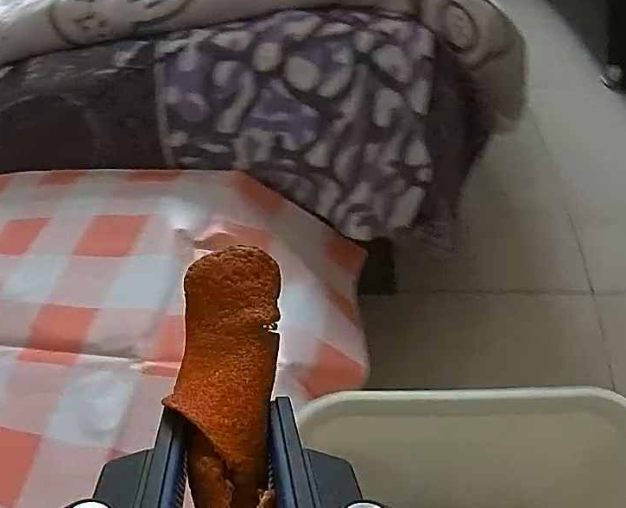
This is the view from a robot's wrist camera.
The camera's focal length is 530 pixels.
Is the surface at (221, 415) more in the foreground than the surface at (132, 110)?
Yes
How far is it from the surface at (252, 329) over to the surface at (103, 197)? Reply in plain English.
About 16.9 inches apart.
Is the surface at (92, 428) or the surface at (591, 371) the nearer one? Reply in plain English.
Looks like the surface at (92, 428).
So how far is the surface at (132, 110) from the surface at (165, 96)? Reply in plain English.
Close to 1.6 inches.
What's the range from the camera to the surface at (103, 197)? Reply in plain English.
Close to 19.6 inches.
